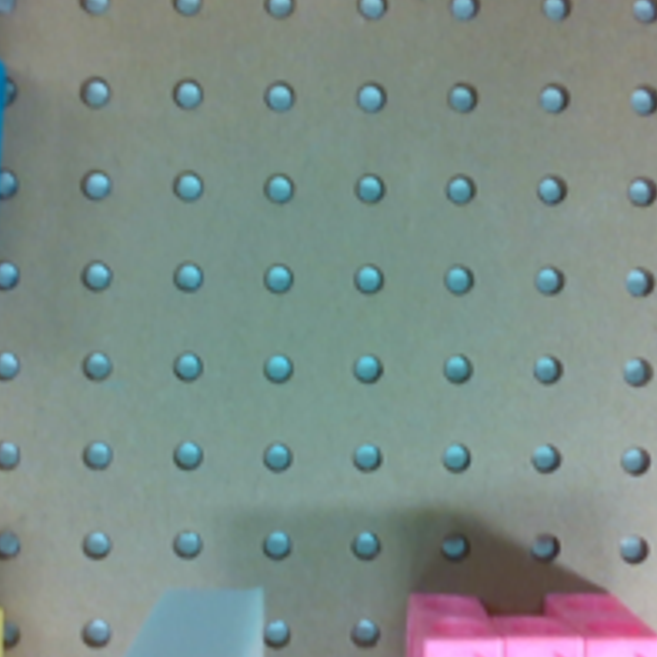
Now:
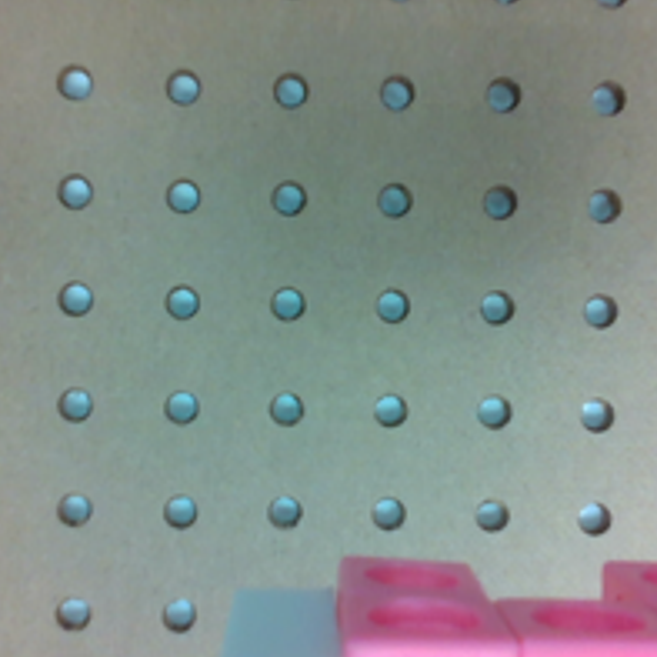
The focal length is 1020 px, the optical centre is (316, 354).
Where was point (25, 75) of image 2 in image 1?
[146, 271]
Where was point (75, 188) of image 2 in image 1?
[186, 362]
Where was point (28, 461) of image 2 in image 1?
[147, 593]
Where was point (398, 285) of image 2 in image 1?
[458, 441]
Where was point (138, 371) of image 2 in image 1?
[239, 516]
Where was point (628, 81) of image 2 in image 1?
[652, 270]
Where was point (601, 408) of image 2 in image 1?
[632, 543]
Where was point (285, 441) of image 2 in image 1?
[363, 574]
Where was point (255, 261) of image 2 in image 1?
[337, 423]
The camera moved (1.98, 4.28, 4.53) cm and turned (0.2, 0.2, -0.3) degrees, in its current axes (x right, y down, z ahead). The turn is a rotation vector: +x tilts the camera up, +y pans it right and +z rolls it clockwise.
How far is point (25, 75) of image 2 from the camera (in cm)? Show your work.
Same point in image 1: (146, 271)
Lens distortion: small
Without the rotation = (146, 271) rotated by (-0.2, -0.2, 0.3) degrees = (143, 274)
Shift in y = 274 - 75 = 199 px
Pixels from centre = 274 - 354 = -80 px
Depth = (focal length × move down - pixels from centre × move ahead) / shift = (1020 × 4.28 - (-80) × 4.53) / 199 = (4365.6 - (-362.4)) / 199 = 4728 / 199 = 23.8 cm
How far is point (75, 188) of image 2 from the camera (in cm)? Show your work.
Same point in image 1: (186, 362)
Lens distortion: small
Without the rotation = (186, 362) rotated by (-0.2, -0.2, 0.3) degrees = (182, 365)
Shift in y = 365 - 188 = 177 px
Pixels from centre = 365 - 354 = 11 px
Depth = (focal length × move down - pixels from centre × move ahead) / shift = (1020 × 4.28 - 11 × 4.53) / 177 = (4365.6 - 49.83) / 177 = 4315.77 / 177 = 24.4 cm
